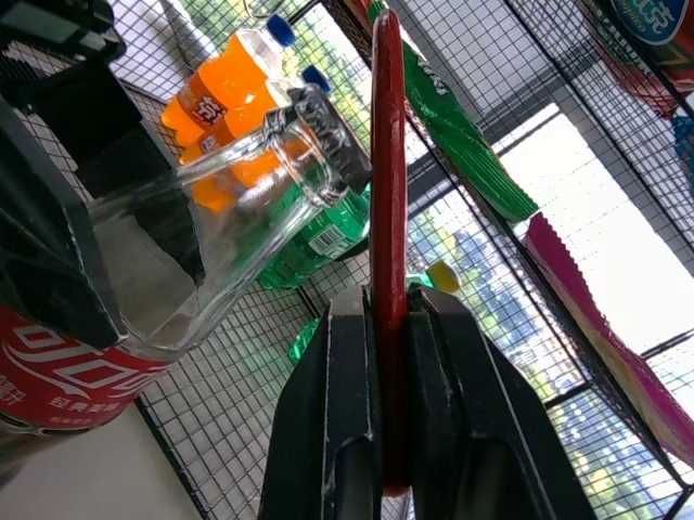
* **which farther the spot at (94, 26) vs the spot at (448, 364):** the spot at (94, 26)
* **the spot at (125, 156) depth:** 14.0 centimetres
* **camera range to the spot at (452, 372):** 6.5 centimetres
* **3D dist the spot at (125, 156) to the spot at (345, 392):** 11.8 centimetres
* **camera proximity the spot at (345, 392) vs the spot at (86, 400):** the spot at (345, 392)
